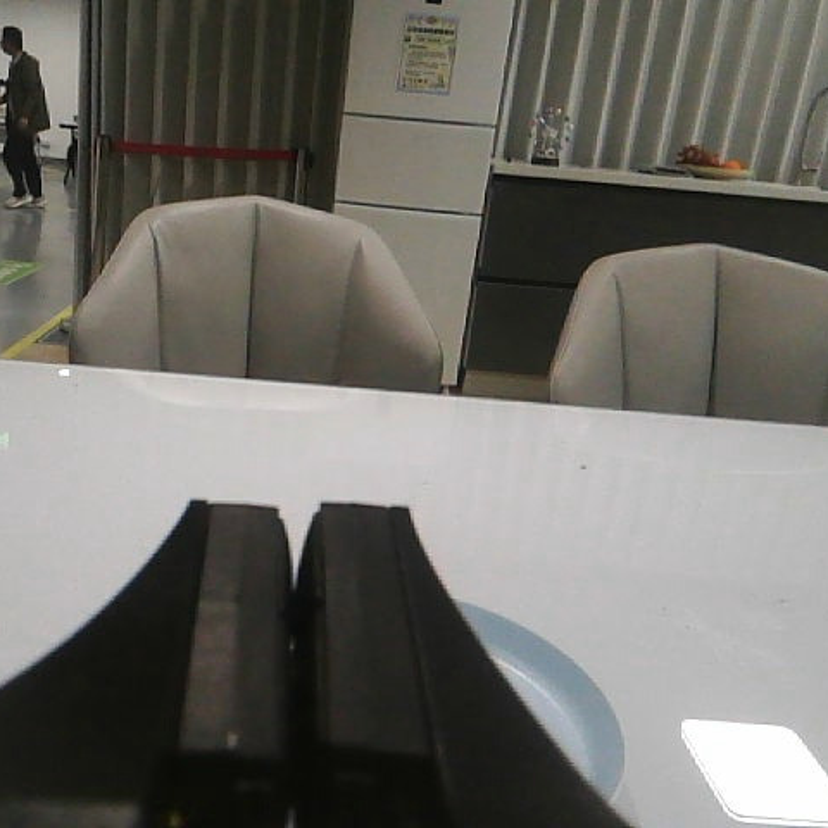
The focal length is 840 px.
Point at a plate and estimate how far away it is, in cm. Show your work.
Position in the image: (558, 699)
Opposite edges: (498, 614), (622, 771)
Span in pixels = sqrt((622 - 498)^2 + (771 - 614)^2) = 200 px
Physical span: about 10.4 cm
Distance from the camera = focal length * physical span / span in pixels = 840 * 10.4 / 200 = 43.7 cm
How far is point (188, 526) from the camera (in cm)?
10.7
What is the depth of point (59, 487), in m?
0.637
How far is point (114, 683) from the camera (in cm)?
7.5
